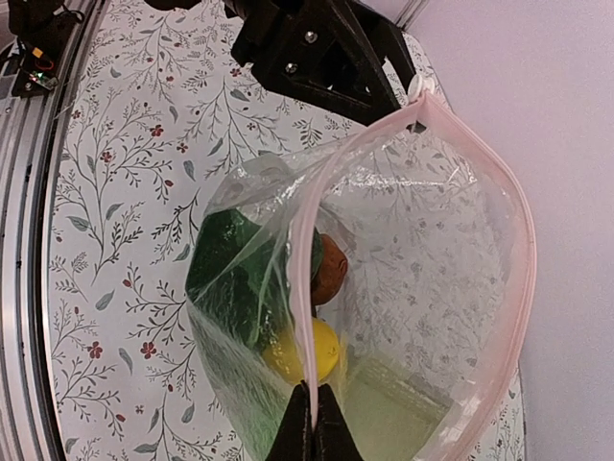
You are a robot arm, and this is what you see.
Measured from the camera, pixel column 74, row 149 is 346 millimeters away.
Measured from the camera, pixel column 508, row 81 is 490 millimeters away.
Measured from the camera, pixel column 223, row 81 is 456 millimeters away.
Measured from the camera, pixel column 158, row 31 is 448 millimeters away.
Measured from the camera, pixel column 168, row 69 is 431 millimeters away.
